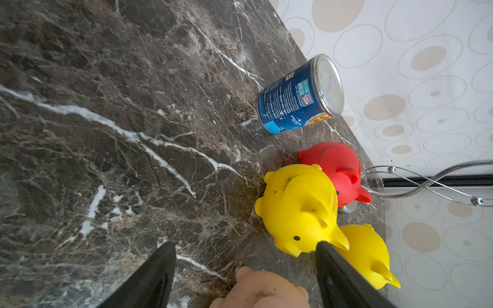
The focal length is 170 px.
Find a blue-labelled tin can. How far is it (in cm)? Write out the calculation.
Location: (298, 95)
Edges: (257, 109), (340, 80)
Size in the image = √((340 - 257)² + (109 - 80)²) = 88 px
Actual size ≈ 13.5 cm
Depth = focal length × actual size / size in the image = 170 × 13.5 / 88 = 26.1 cm
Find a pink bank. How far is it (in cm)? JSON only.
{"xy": [261, 290], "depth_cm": 17.7}
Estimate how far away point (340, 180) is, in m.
0.276
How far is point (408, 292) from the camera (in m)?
0.621
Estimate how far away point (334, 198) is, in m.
0.225
